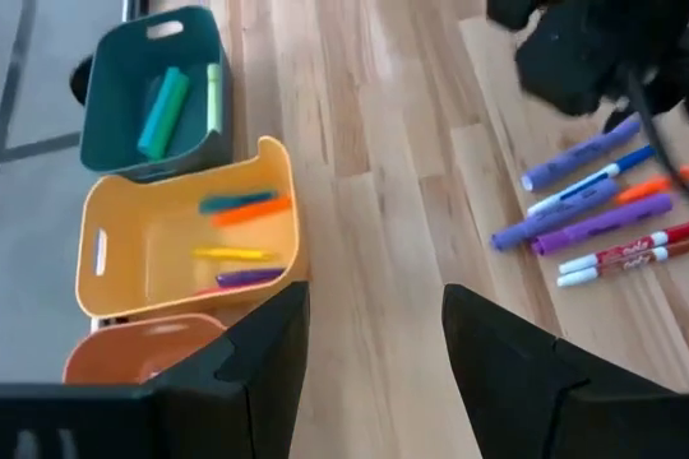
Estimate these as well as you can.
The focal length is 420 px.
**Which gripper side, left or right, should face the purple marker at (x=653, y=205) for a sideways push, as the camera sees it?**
Right

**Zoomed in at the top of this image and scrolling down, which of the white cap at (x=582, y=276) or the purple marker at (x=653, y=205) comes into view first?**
The purple marker

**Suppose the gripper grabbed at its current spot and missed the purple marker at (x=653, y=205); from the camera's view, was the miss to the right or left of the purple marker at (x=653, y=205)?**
Left

